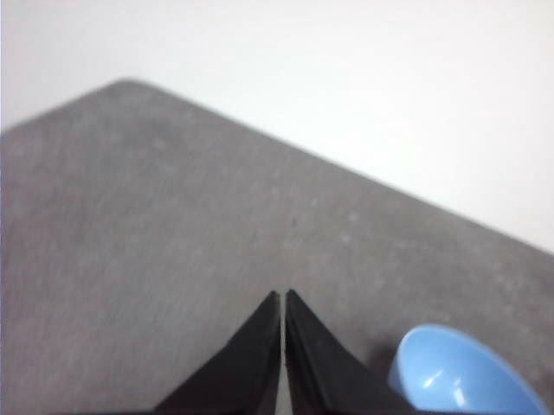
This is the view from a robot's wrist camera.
How deep is the blue bowl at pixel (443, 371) relative to the fingertips, in the gripper's pointing direction, in inches? Digits only.
=> 6.8
Does the blue bowl appear on the right-hand side relative to the gripper?
=> Yes.
In camera terms, does the TCP go up or down to point at the blue bowl?
=> down
